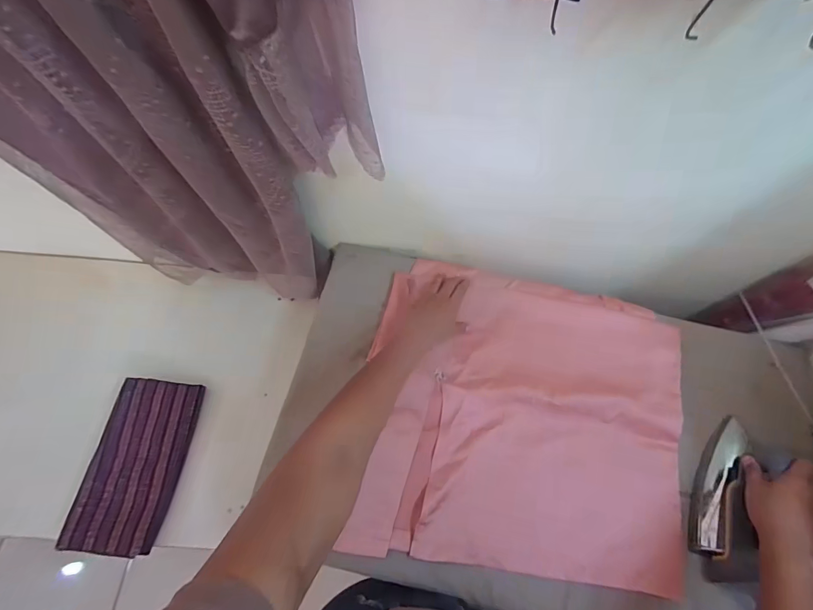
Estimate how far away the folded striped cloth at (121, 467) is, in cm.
63.2
